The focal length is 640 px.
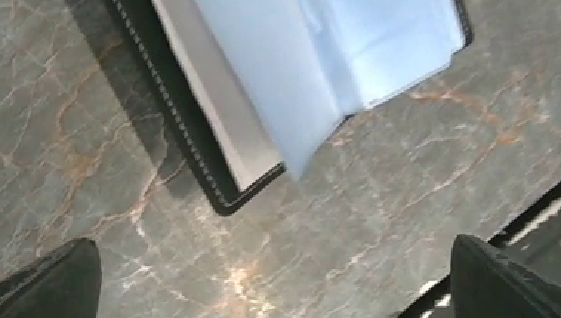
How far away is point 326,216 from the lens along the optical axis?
27.8 cm

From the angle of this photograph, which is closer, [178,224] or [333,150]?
[178,224]

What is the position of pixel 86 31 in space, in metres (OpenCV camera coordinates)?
(-0.069, -0.045, 0.227)

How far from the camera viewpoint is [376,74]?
0.266 metres

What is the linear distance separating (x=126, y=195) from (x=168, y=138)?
0.087 feet

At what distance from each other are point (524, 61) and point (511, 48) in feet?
0.038

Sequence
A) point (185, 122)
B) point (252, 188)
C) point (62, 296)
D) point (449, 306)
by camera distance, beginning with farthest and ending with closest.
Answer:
point (449, 306) → point (252, 188) → point (185, 122) → point (62, 296)

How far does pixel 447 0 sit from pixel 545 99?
90 mm

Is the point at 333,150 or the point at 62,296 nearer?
the point at 62,296

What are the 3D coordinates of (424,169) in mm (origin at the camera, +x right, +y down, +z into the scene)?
(67, 5, 300)

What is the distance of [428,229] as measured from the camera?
0.999ft

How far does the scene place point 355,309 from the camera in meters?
0.288

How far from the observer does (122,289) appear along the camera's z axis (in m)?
0.239

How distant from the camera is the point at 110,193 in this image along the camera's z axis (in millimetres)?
235

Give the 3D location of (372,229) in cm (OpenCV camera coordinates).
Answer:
(4.2, 3.2, 28.9)

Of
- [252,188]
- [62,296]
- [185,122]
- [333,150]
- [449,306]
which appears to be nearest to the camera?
[62,296]

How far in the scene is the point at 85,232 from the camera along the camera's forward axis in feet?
0.761

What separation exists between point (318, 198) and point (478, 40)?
0.114 metres

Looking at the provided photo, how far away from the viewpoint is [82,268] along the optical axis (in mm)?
135

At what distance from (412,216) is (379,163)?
32 mm

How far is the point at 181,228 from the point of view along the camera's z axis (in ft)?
0.814

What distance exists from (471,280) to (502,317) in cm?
1.8
